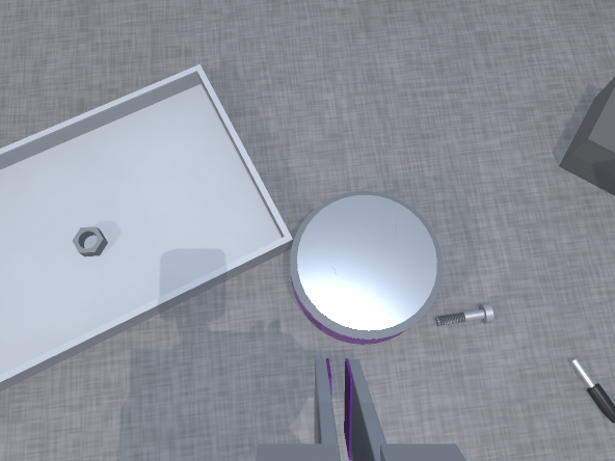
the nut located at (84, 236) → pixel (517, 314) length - 266mm.
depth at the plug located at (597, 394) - 299mm.
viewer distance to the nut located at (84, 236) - 327mm.
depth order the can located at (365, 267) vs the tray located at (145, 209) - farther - The tray.
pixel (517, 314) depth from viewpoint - 320mm.
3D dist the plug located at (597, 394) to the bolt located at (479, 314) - 77mm.
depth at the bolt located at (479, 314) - 312mm.
